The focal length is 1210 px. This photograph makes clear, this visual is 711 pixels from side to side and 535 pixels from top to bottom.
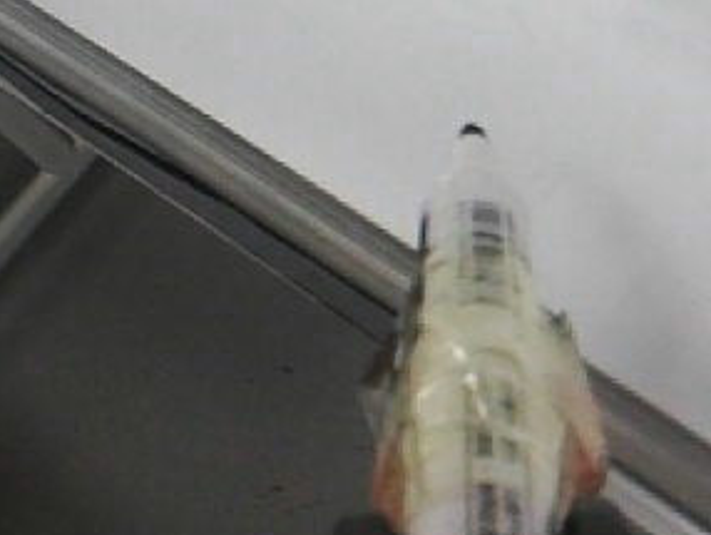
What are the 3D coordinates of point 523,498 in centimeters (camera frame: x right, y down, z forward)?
(1.5, 2.0, 10.6)

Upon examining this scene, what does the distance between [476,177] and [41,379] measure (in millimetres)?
1159

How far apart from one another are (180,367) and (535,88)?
1.00 m

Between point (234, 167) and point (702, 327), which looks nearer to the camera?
point (702, 327)

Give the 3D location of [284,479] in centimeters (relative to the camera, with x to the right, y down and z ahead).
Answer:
(-6.6, 20.0, 116.3)

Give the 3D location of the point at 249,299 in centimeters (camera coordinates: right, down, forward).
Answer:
(-10.4, 3.2, 122.9)

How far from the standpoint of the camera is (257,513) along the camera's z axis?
1159 mm

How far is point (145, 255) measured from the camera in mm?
1272

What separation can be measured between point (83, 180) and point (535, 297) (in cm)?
121.0

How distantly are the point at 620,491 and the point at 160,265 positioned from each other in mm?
1013

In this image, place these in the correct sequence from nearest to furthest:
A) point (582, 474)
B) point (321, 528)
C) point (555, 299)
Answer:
point (582, 474) → point (555, 299) → point (321, 528)

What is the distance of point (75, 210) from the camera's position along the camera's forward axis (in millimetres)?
1308

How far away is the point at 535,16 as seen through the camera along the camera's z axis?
0.808ft

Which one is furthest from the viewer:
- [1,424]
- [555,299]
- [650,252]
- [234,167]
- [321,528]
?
[1,424]

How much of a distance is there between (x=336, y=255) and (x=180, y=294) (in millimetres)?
944

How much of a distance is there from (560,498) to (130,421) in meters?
1.14

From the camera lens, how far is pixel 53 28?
358 millimetres

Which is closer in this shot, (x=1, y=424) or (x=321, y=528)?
(x=321, y=528)

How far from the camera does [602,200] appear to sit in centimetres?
25.8

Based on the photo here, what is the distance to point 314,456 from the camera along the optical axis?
45.78 inches

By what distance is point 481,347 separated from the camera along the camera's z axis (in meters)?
0.12

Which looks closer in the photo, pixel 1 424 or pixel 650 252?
pixel 650 252

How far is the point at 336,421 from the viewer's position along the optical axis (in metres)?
1.17
